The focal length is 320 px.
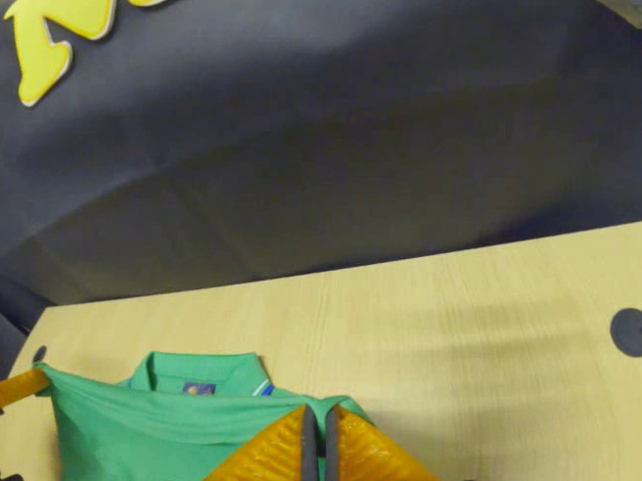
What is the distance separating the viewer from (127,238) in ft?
1.073

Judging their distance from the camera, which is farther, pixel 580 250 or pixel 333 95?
pixel 580 250

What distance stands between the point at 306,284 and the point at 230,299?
0.312 ft

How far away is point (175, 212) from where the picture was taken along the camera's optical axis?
0.293m

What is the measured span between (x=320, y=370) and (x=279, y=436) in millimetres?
138

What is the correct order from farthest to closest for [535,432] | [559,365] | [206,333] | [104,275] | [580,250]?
1. [104,275]
2. [206,333]
3. [580,250]
4. [559,365]
5. [535,432]

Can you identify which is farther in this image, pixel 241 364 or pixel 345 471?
pixel 241 364

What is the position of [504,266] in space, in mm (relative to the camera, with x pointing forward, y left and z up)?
(258, -172, -23)

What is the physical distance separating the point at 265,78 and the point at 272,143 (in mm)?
60

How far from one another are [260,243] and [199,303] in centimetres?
12.9

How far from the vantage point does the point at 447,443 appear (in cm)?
14.7

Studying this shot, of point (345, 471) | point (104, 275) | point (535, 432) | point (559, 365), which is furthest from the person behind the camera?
point (104, 275)

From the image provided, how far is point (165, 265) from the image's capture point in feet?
1.172

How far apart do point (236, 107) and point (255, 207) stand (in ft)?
0.353

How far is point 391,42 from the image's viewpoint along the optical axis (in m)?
0.164

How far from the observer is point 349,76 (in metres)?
0.187

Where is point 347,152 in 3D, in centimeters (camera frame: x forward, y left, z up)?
(23.4, -2.1, 7.8)

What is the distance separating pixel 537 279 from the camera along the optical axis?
23.1 centimetres

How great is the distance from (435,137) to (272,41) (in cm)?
14.1

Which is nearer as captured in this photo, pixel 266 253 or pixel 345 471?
pixel 345 471

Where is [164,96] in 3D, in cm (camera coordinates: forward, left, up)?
(20.3, 12.2, 13.4)

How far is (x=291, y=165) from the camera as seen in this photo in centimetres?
24.7

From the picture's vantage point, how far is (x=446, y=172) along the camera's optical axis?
0.777ft
